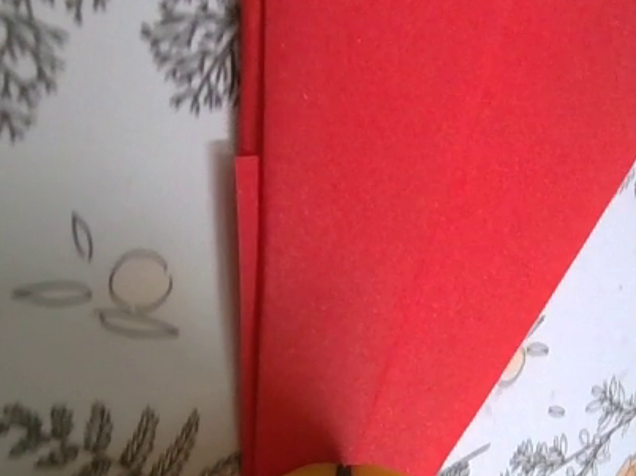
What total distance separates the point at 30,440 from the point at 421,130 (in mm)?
65

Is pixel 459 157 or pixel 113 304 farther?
pixel 459 157

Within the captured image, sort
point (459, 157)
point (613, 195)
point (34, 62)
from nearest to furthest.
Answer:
1. point (34, 62)
2. point (459, 157)
3. point (613, 195)

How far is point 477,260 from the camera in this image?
104 millimetres

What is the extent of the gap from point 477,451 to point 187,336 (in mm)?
65

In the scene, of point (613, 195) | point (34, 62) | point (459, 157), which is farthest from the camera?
point (613, 195)

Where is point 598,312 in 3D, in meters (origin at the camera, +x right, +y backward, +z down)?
(0.060, -0.130, 0.016)

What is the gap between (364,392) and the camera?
0.092 metres

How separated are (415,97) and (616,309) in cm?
7.8

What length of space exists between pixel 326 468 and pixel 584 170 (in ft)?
0.248

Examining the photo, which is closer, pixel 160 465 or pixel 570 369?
pixel 160 465

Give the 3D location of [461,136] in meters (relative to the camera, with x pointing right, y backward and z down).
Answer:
(0.022, -0.096, -0.016)

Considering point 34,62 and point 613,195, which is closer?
point 34,62

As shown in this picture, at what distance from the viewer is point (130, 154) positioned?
7.1 centimetres

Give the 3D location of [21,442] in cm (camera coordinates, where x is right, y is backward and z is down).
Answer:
(-3.3, -6.7, 2.3)

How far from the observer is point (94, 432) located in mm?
72

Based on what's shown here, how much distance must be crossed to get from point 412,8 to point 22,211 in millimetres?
57

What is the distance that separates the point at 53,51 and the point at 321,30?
3.2 cm

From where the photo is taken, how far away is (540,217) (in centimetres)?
11.3

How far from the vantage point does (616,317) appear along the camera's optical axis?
13.4 cm

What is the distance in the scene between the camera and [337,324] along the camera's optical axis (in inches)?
3.44

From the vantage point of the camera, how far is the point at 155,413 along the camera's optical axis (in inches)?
2.99

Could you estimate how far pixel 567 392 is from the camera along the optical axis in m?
0.128
